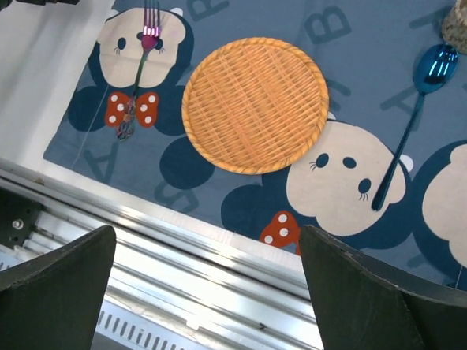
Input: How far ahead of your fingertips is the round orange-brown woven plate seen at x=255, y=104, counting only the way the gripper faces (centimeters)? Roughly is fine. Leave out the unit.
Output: 26
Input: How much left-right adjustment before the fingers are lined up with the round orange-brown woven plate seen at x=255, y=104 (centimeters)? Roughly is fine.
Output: 6 to the right
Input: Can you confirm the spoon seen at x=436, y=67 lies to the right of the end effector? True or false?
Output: True
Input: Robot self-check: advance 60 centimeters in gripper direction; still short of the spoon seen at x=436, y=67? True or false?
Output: False
